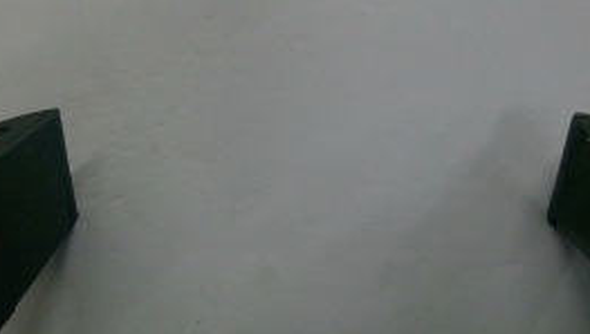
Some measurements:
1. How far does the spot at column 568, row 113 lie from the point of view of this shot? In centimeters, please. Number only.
10.9
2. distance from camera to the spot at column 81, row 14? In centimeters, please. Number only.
11.1
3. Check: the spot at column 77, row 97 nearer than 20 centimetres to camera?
yes
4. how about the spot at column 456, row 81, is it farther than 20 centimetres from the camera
no
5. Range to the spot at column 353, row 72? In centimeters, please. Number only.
11.0
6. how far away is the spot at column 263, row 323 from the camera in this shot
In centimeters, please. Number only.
9.0
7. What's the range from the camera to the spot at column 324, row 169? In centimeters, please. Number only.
10.1
